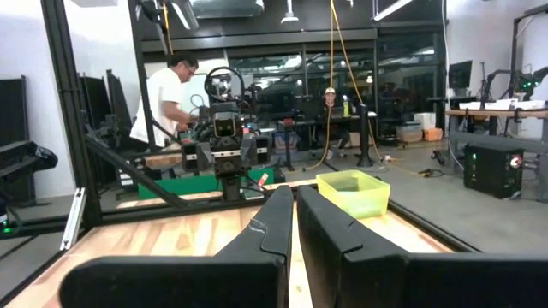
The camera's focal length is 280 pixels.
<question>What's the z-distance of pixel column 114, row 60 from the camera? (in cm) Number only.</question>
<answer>344.7</answer>
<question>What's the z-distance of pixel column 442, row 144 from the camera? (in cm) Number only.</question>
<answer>430.0</answer>
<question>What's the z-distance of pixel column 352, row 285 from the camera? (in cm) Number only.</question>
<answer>5.5</answer>
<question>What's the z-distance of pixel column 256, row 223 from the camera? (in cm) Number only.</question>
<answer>7.3</answer>
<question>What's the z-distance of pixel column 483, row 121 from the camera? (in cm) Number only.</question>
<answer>321.2</answer>
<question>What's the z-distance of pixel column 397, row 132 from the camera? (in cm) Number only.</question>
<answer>457.8</answer>
